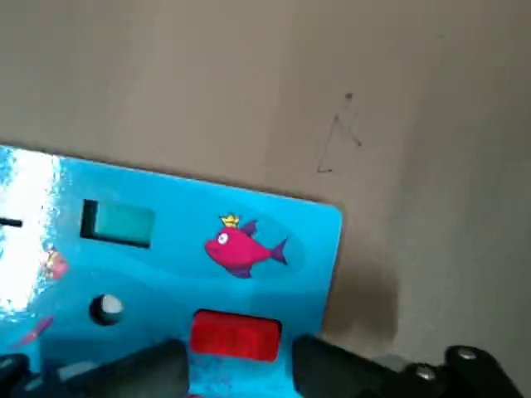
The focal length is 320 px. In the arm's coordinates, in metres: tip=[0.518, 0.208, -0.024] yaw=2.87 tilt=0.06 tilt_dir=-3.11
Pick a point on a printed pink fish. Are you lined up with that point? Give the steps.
Printed pink fish: at (45, 322)
Where the gripper would land: (249, 313)
Error right in the picture ≈ -0.081 m
Error up in the picture ≈ 0.009 m, after correcting for the viewing angle (in raw pixels, the point is below the landing spot)
Picture right, in the arm's axes = (cos(yaw), sin(yaw)) = (cos(2.87), sin(2.87)) = (-0.963, 0.268)
Picture up, in the arm's axes = (-sin(yaw), cos(yaw)) = (-0.268, -0.963)
Move = error right × picture right + error up × picture up = -0.081 × (-0.963, 0.268) + 0.009 × (-0.268, -0.963) = (0.076, -0.030) m
Goal = tip + move = (0.518, 0.208) + (0.076, -0.030) = (0.594, 0.178) m
Length of the move = √(0.076² + (-0.030)²) = 0.082 m
Lined up (within 0.02 m)? 0.082 ≥ 0.02, so no
